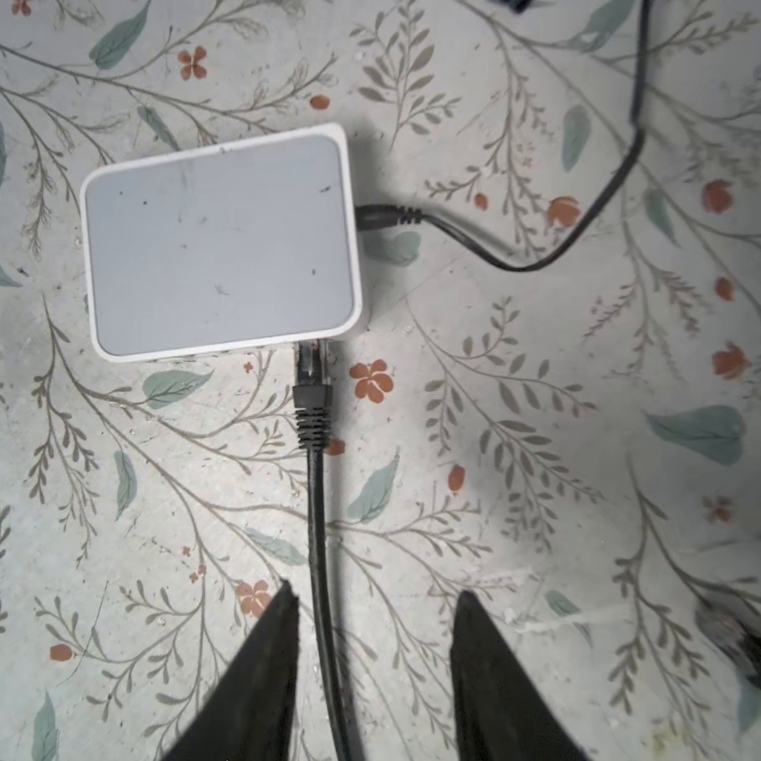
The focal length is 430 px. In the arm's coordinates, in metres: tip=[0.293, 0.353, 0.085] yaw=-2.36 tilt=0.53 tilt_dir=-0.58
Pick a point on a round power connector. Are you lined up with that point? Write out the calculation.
Round power connector: pixel (382, 217)
Where the gripper would land: (393, 518)
Error right in the picture ≈ -0.002 m
Error up in the picture ≈ 0.106 m
Picture right, in the arm's axes = (cos(yaw), sin(yaw)) = (cos(-2.36), sin(-2.36)) = (-0.710, -0.704)
Picture up, in the arm's axes = (-sin(yaw), cos(yaw)) = (0.704, -0.710)
Move = error right × picture right + error up × picture up = -0.002 × (-0.710, -0.704) + 0.106 × (0.704, -0.710) = (0.076, -0.074) m
Target = tip + move = (0.293, 0.353) + (0.076, -0.074) = (0.369, 0.279) m
Length of the move = √(0.076² + (-0.074)²) = 0.106 m
Lined up (within 0.02 m)? 0.106 ≥ 0.02, so no
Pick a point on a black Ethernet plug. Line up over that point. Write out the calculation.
Black Ethernet plug: pixel (312, 368)
Where the gripper would land: (393, 518)
Error right in the picture ≈ -0.031 m
Error up in the picture ≈ 0.056 m
Picture right, in the arm's axes = (cos(yaw), sin(yaw)) = (cos(-2.36), sin(-2.36)) = (-0.710, -0.704)
Picture up, in the arm's axes = (-sin(yaw), cos(yaw)) = (0.704, -0.710)
Move = error right × picture right + error up × picture up = -0.031 × (-0.710, -0.704) + 0.056 × (0.704, -0.710) = (0.061, -0.018) m
Target = tip + move = (0.293, 0.353) + (0.061, -0.018) = (0.354, 0.335) m
Length of the move = √(0.061² + (-0.018)²) = 0.064 m
Lined up to begin with (within 0.02 m)? 0.064 ≥ 0.02, so no
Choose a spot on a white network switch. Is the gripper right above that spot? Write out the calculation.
White network switch: pixel (220, 243)
Where the gripper would land: (393, 518)
Error right in the picture ≈ -0.061 m
Error up in the picture ≈ 0.099 m
Picture right, in the arm's axes = (cos(yaw), sin(yaw)) = (cos(-2.36), sin(-2.36)) = (-0.710, -0.704)
Picture up, in the arm's axes = (-sin(yaw), cos(yaw)) = (0.704, -0.710)
Move = error right × picture right + error up × picture up = -0.061 × (-0.710, -0.704) + 0.099 × (0.704, -0.710) = (0.113, -0.027) m
Target = tip + move = (0.293, 0.353) + (0.113, -0.027) = (0.406, 0.326) m
Length of the move = √(0.113² + (-0.027)²) = 0.116 m
Lined up (within 0.02 m)? 0.116 ≥ 0.02, so no
